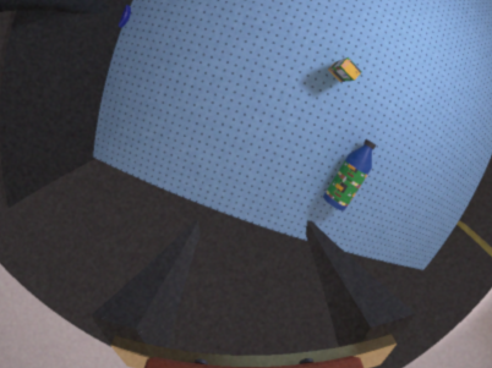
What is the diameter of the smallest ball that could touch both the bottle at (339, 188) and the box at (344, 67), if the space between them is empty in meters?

0.14

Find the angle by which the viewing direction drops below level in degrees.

66

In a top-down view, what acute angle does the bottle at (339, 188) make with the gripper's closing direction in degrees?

64

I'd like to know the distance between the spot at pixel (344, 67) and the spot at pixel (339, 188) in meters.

0.27

